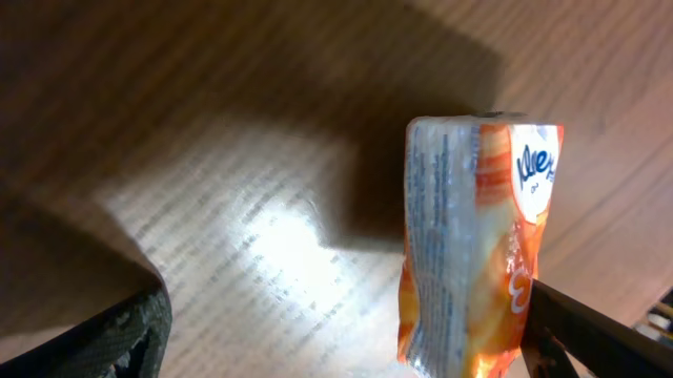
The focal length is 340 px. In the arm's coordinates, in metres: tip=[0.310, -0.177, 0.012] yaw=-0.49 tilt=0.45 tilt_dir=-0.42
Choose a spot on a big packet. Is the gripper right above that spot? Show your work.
Big packet: at (482, 161)
Spot straight below the gripper: (303, 267)
Gap right in the picture ≈ 0.029 m
Gap up in the picture ≈ 0.045 m
Picture right, in the arm's axes = (cos(yaw), sin(yaw)) = (cos(-0.49), sin(-0.49)) = (0.882, -0.471)
Picture up, in the arm's axes = (-sin(yaw), cos(yaw)) = (0.471, 0.882)
Move = gap right × picture right + gap up × picture up = 0.029 × (0.882, -0.471) + 0.045 × (0.471, 0.882) = (0.047, 0.026) m
New position = tip + move = (0.310, -0.177) + (0.047, 0.026) = (0.357, -0.151) m
Length of the move = √(0.047² + 0.026²) = 0.054 m
Lined up (within 0.02 m)? 0.054 ≥ 0.02, so no
